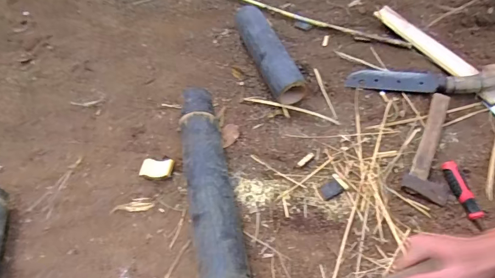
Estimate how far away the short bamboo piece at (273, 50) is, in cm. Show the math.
Edges: (240, 7), (297, 102)
Real size ≈ 28.4 cm
Size in pixels = √((297 − 240)² + (102 − 7)²) = 111 px
Focal length ≈ 370 px
Depth = focal length × real size ÷ size in pixels = 370 × 28.4 ÷ 111 = 94.7 cm
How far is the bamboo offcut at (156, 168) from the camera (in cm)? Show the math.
Edges: (139, 168), (173, 169)
Real size ≈ 6.7 cm
Size in pixels = √((173 − 139)² + (169 − 168)²) = 34 px
Depth = focal length × real size ÷ size in pixels = 370 × 6.7 ÷ 34 = 72.9 cm
